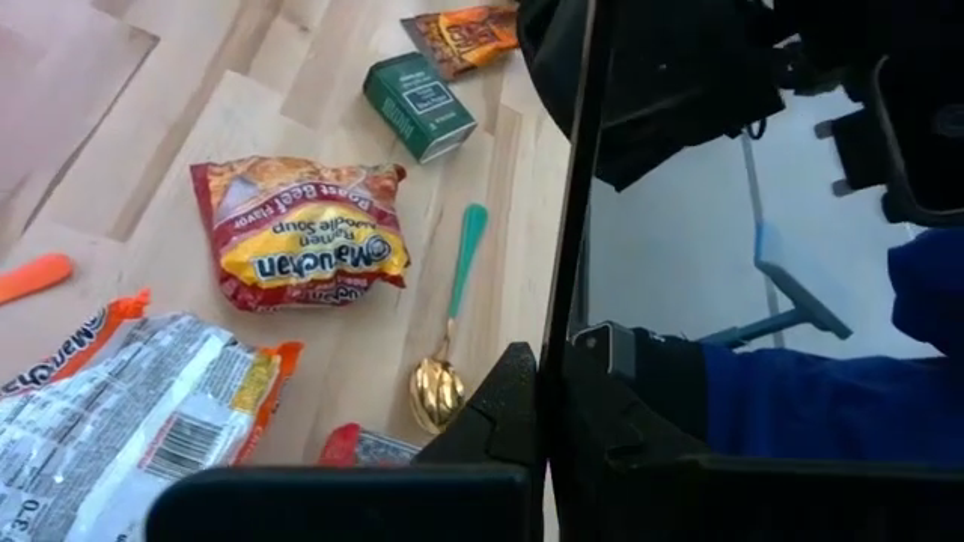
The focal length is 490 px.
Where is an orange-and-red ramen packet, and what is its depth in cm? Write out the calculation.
Position in the image: (298, 217)
Opposite edges: (208, 237), (398, 223)
Apparent span = √((398 - 208)² + (237 - 223)²) = 191 px
Real span ≈ 11.4 cm
Depth = focal length · real span / apparent span = 490 · 11.4 / 191 = 29.2 cm
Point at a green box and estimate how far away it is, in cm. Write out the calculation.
Position in the image: (424, 112)
Opposite edges: (382, 61), (452, 148)
Apparent span = √((452 - 382)² + (148 - 61)²) = 112 px
Real span ≈ 8.8 cm
Depth = focal length · real span / apparent span = 490 · 8.8 / 112 = 38.5 cm
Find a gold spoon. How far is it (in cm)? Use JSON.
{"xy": [437, 389], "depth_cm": 32.3}
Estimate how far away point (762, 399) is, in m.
0.708
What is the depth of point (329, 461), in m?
0.269
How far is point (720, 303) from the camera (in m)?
1.889
